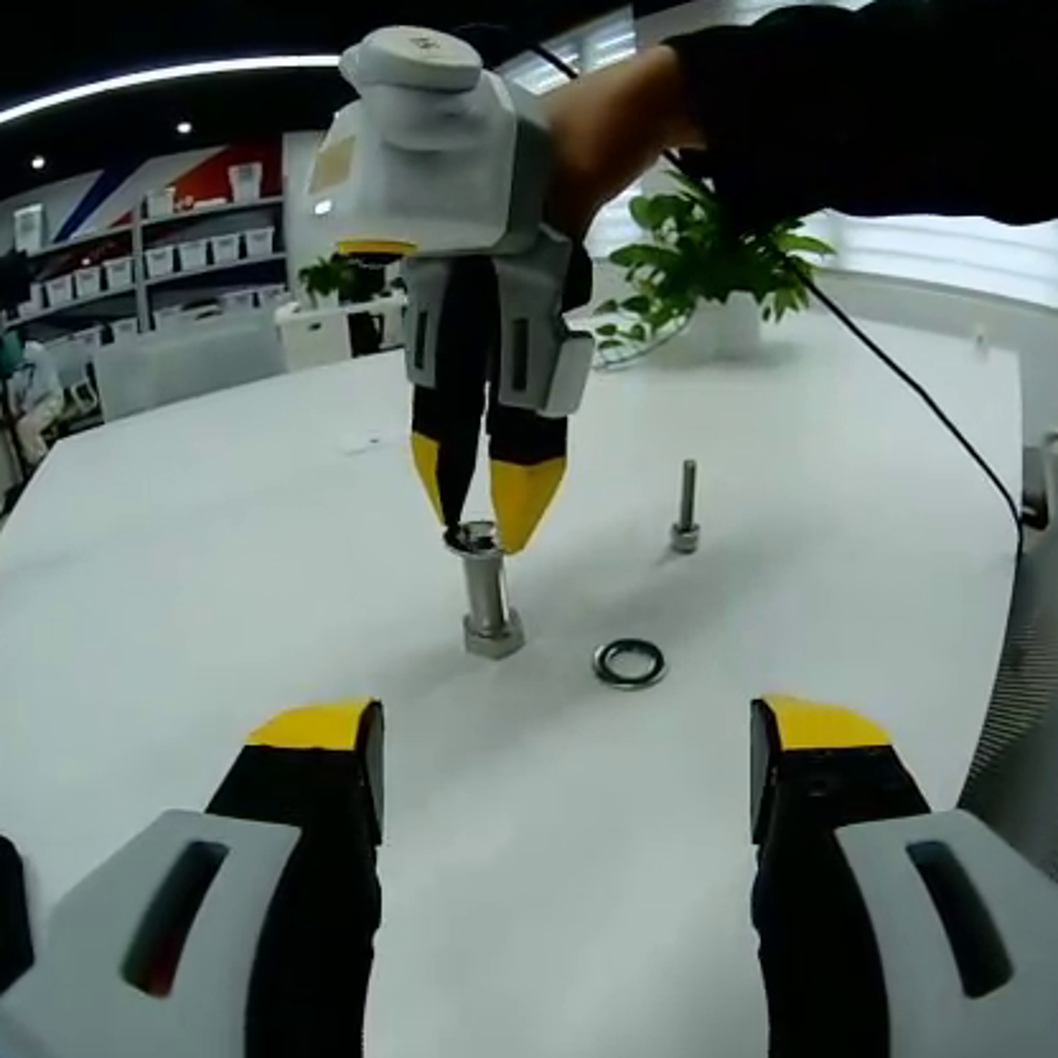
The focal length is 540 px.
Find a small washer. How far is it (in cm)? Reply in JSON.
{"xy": [614, 649], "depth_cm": 25.9}
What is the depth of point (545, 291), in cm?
18.2
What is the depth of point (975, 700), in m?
0.19
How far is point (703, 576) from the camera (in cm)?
32.1
